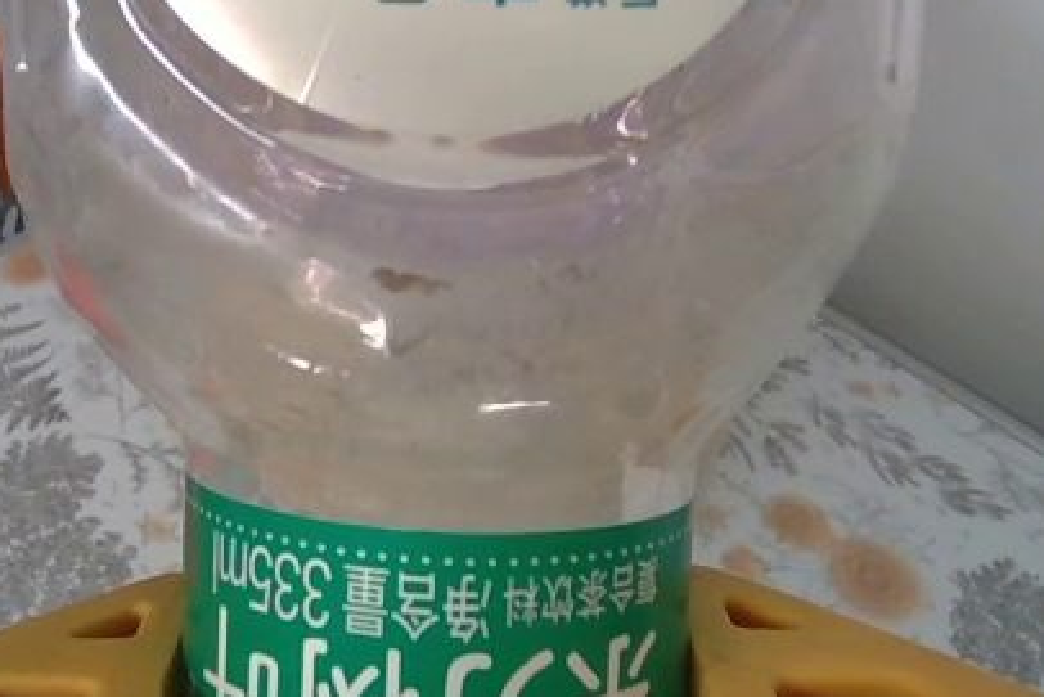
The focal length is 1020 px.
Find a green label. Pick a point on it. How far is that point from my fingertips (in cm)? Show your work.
Where the fingertips would meet: at (430, 624), depth ≈ 9.4 cm
Green label: at (402, 680), depth ≈ 6.6 cm
Forward = object depth − fingertip depth = 6.6 − 9.4 = -2.8 cm
Right of the fingertips ≈ -0.2 cm
Down from the fingertips ≈ -0.6 cm
Straight-line distance = √(forward² + right² + down²) = √((-2.8)² + (-0.2)² + (-0.6)²) = 2.9 cm
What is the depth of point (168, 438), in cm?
53.2
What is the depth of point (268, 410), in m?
0.071
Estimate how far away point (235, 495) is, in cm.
7.1
